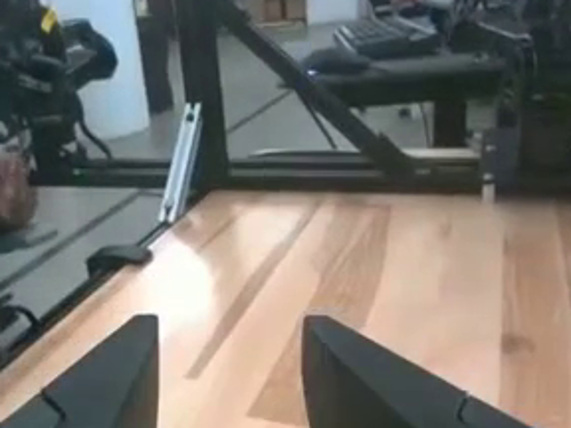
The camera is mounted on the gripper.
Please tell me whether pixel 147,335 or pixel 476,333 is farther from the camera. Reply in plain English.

Pixel 476,333 is farther.

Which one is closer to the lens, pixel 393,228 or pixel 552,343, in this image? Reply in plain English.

The closer one is pixel 552,343.

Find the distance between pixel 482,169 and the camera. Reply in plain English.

Depth: 69.9cm.

